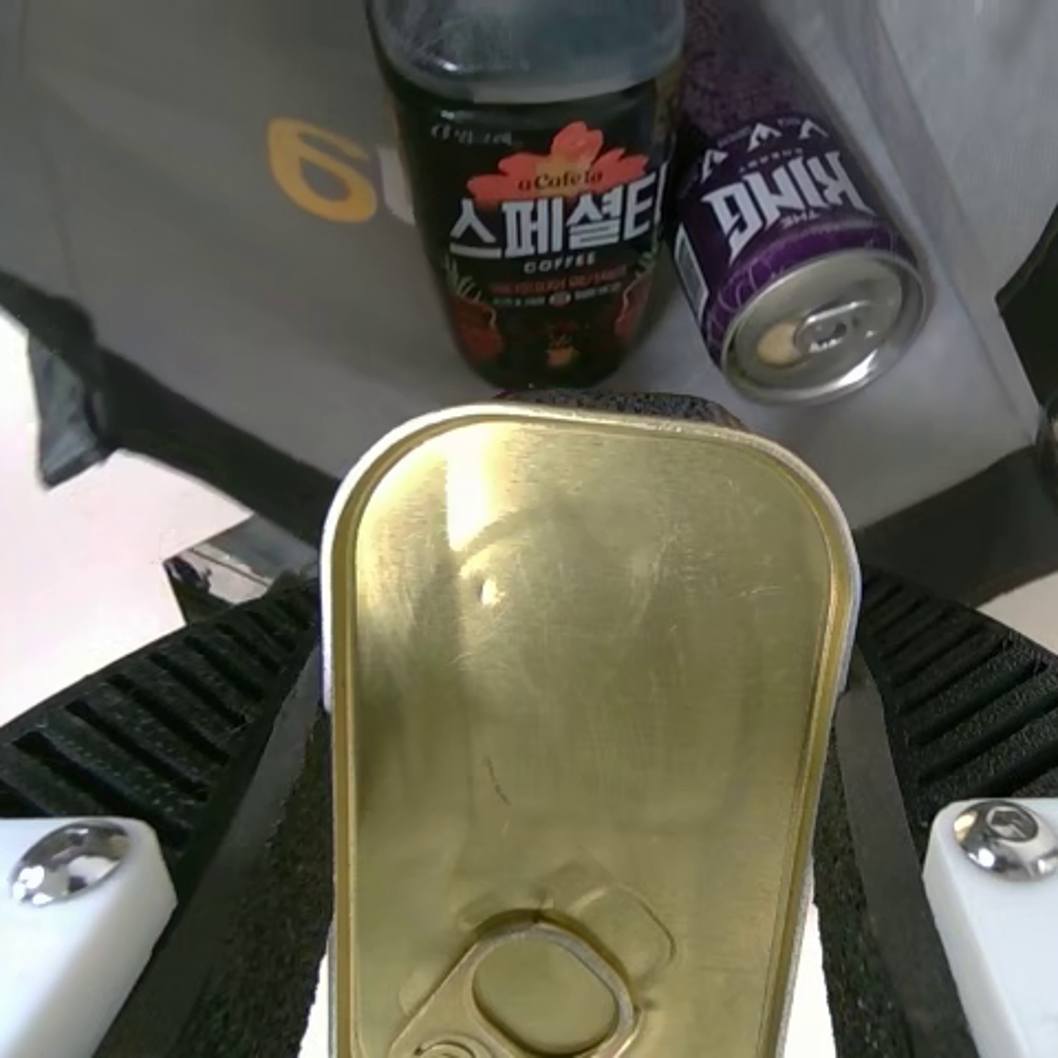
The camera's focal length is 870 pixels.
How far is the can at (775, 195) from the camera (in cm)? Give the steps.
True size ~ 5.1 cm
Opposite edges: (676, 256), (849, 150)
Size in pixels = sqrt((849 - 676)**2 + (256 - 150)**2) = 203 px
Depth = focal length * true size / size in pixels = 870 * 5.1 / 203 = 21.9 cm
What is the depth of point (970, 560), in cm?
21.4
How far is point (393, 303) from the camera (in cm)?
27.0
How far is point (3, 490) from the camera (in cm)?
28.6
